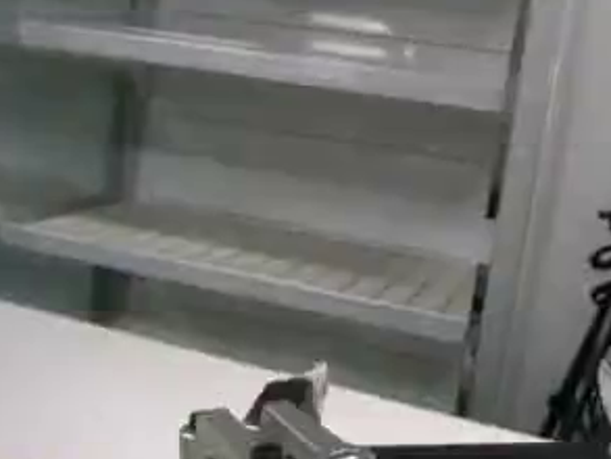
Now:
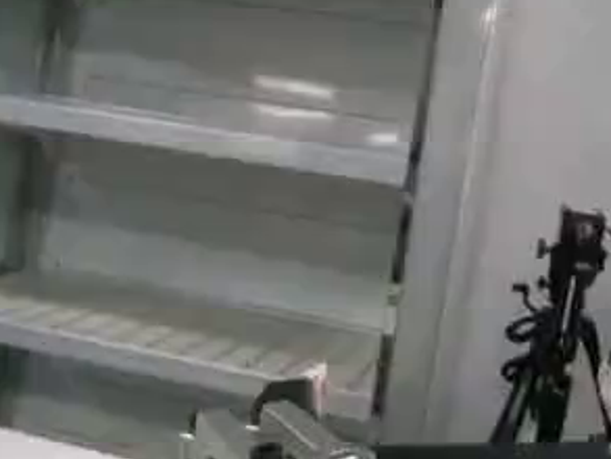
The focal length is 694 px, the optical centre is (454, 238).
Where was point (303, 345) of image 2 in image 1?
[393, 271]
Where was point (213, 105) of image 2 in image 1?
[296, 37]
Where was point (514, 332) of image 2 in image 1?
[598, 260]
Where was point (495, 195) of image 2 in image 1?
[576, 123]
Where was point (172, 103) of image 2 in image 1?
[255, 35]
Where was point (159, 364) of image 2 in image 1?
[261, 288]
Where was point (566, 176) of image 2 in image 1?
out of view
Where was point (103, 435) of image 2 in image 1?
hidden
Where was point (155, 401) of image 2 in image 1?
[249, 325]
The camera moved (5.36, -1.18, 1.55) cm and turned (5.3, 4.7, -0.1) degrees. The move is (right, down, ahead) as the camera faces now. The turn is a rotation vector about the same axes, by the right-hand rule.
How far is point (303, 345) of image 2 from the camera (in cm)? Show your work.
In image 1: (393, 271)
Lens distortion: small
Corrected for the turn = (393, 271) rotated by (-5.3, -4.7, 0.1) degrees = (334, 336)
Disparity in x = 334 − 303 = 31 px
Pixels from centre = 334 − 454 = -120 px
Depth = (focal length × move right − pixels from centre × move ahead) / disparity = (694 × 5.36 − (-120) × 1.55) / 31 = (3719.84 − (-186)) / 31 = 3905.84 / 31 = 126.0 cm
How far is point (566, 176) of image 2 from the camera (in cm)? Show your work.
In image 1: out of view, so can't triangulate
Depth by eye ≈ 154.1 cm
